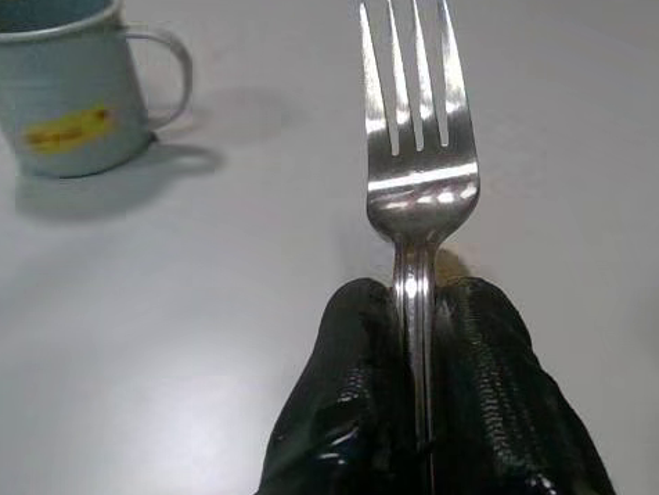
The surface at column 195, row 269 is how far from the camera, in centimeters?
26.0 cm.
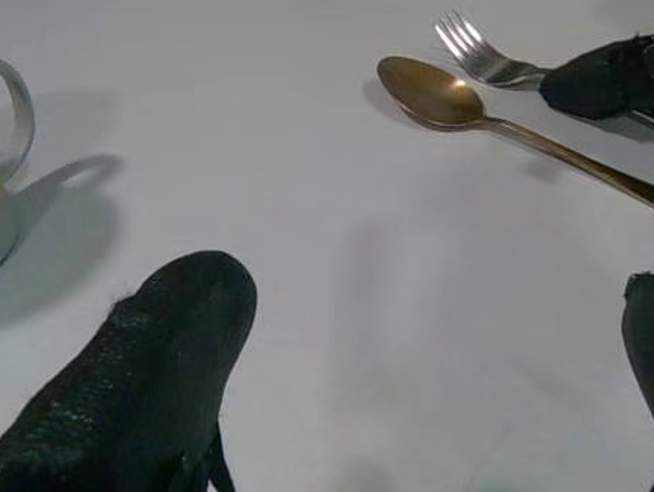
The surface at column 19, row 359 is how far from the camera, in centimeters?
22.8 cm.
